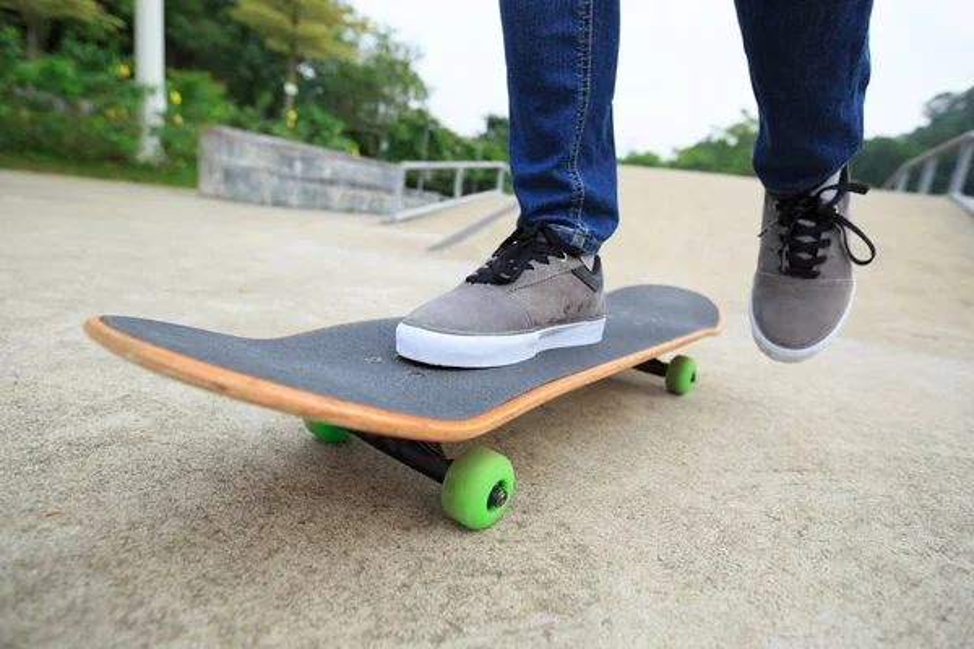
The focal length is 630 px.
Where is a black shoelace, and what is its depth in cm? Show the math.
Location: (523, 253)
Edge pixels: (468, 279), (560, 237)
Apparent span = √((560 - 468)² + (279 - 237)²) = 101 px
Real span ≈ 12.2 cm
Distance from the camera = focal length · real span / apparent span = 630 · 12.2 / 101 = 76.1 cm
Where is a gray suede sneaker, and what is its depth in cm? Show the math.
Location: (512, 307)
Edge pixels: (396, 351), (601, 271)
Apparent span = √((601 - 396)² + (351 - 271)²) = 220 px
Real span ≈ 25.2 cm
Distance from the camera = focal length · real span / apparent span = 630 · 25.2 / 220 = 72.2 cm
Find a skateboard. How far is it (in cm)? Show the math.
Location: (421, 393)
Edge pixels: (94, 339), (693, 378)
Apparent span = √((693 - 94)² + (378 - 339)²) = 600 px
Real span ≈ 53.9 cm
Distance from the camera = focal length · real span / apparent span = 630 · 53.9 / 600 = 56.6 cm
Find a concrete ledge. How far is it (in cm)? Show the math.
Location: (296, 174)
Edge pixels: (200, 158), (439, 198)
Apparent span = √((439 - 200)² + (198 - 158)²) = 242 px
Real span ≈ 183.0 cm
Distance from the camera = focal length · real span / apparent span = 630 · 183.0 / 242 = 476.4 cm
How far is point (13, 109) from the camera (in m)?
4.725
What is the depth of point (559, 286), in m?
0.752
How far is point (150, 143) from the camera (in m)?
5.361
